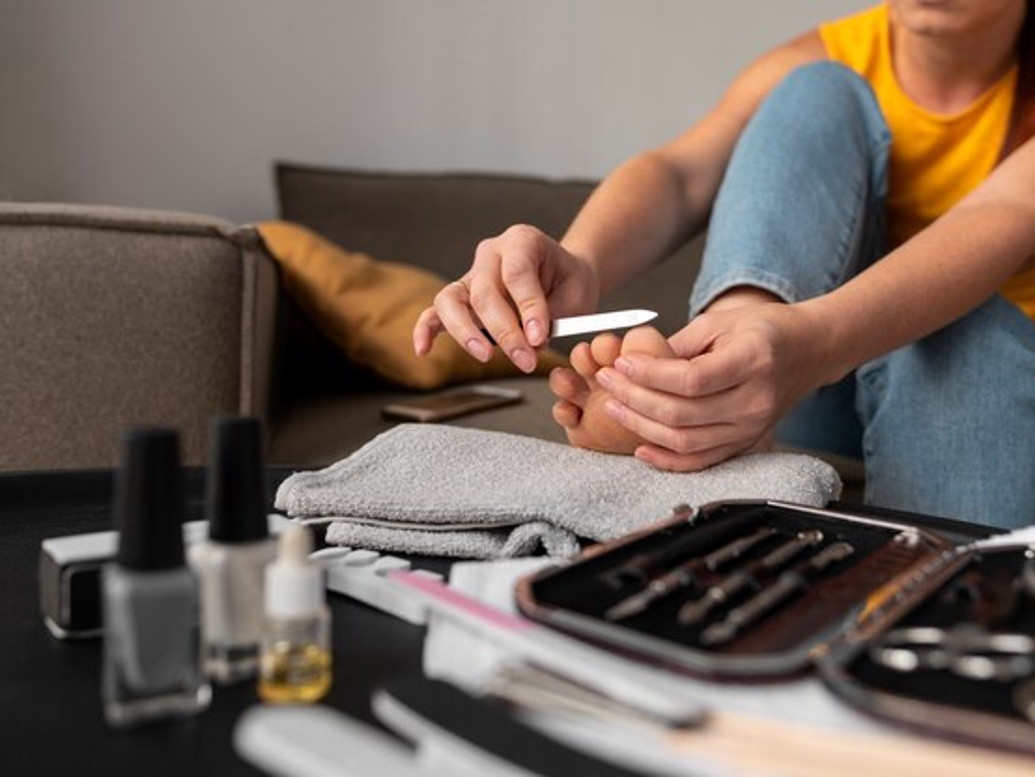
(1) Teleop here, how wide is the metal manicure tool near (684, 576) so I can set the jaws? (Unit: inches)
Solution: 0.3 inches
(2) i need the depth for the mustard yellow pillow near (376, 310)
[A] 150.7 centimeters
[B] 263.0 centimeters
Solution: A
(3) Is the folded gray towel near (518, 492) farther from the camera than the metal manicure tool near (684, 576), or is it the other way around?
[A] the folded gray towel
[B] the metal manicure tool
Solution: A
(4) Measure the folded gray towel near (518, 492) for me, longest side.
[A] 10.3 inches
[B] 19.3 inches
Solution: A
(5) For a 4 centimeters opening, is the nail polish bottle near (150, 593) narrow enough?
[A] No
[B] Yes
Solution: B
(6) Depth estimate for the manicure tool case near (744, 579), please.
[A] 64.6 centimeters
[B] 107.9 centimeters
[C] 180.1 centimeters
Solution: A
